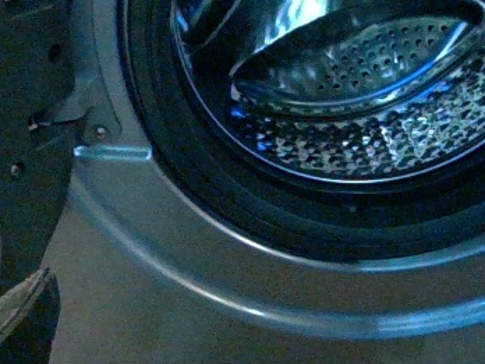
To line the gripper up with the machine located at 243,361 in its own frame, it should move 0.4 cm right and 33.5 cm down.
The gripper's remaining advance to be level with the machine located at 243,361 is 28.9 cm.
